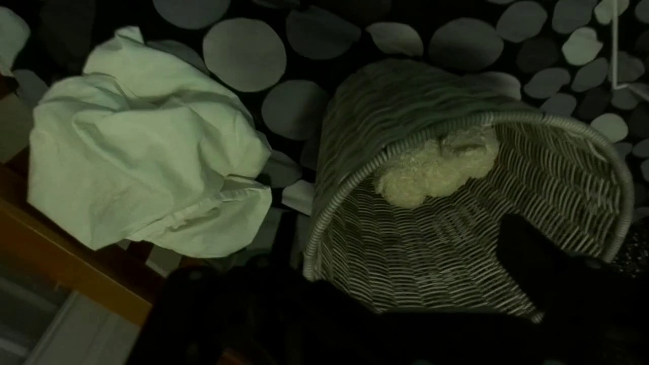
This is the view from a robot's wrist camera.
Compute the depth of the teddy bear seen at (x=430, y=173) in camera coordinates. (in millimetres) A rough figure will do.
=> around 475 mm
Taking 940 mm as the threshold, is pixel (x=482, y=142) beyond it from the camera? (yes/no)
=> no
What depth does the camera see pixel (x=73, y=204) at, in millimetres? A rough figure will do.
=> around 451 mm
